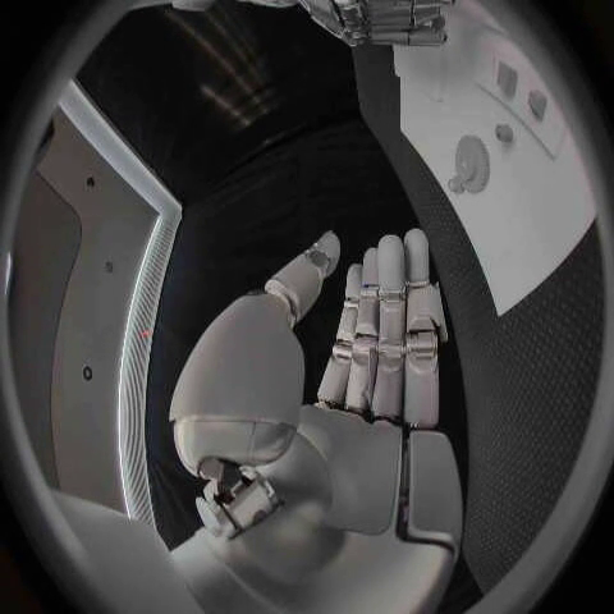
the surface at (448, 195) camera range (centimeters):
21.2
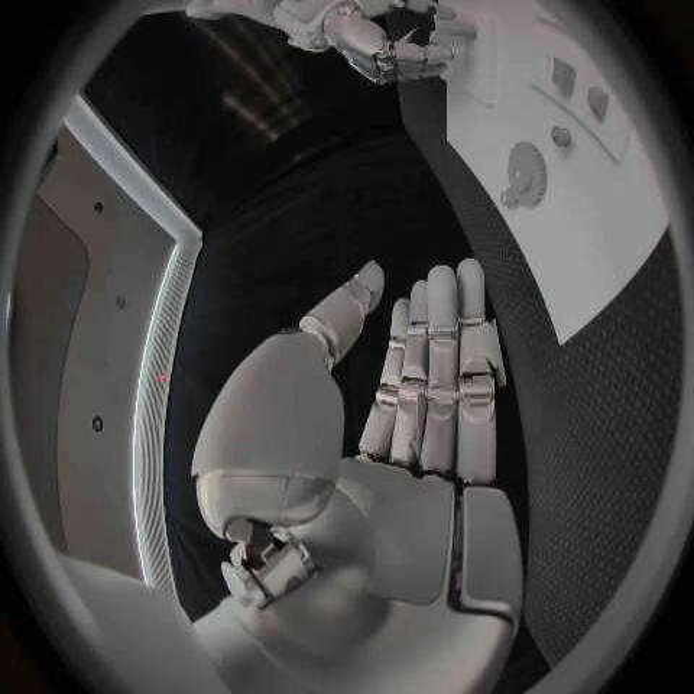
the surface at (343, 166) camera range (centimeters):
92.5
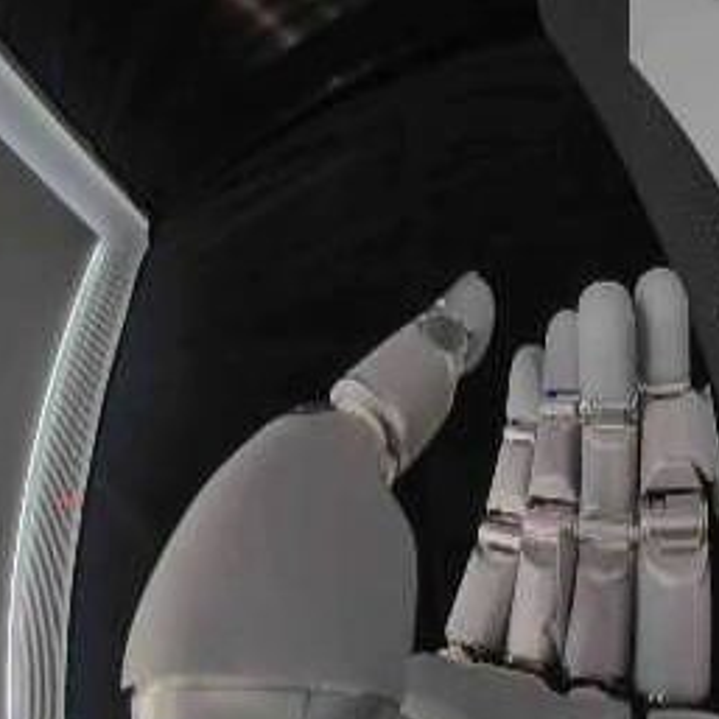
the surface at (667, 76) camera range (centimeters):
24.4
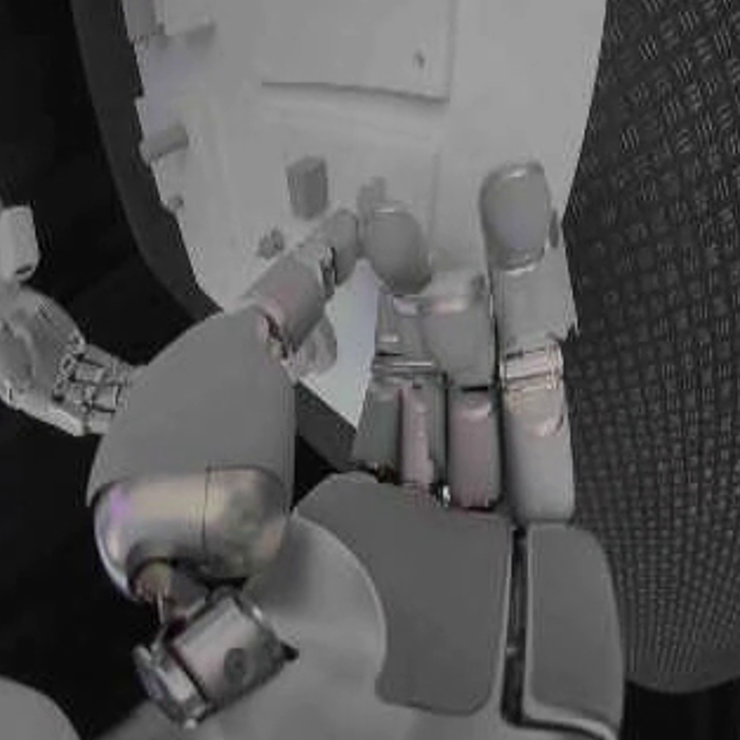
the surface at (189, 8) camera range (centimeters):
11.7
